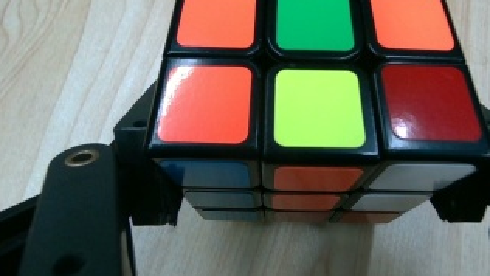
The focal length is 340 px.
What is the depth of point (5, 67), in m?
0.140
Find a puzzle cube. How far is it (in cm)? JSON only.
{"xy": [317, 45], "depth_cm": 7.2}
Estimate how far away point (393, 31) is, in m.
0.074
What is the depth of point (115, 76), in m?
0.138
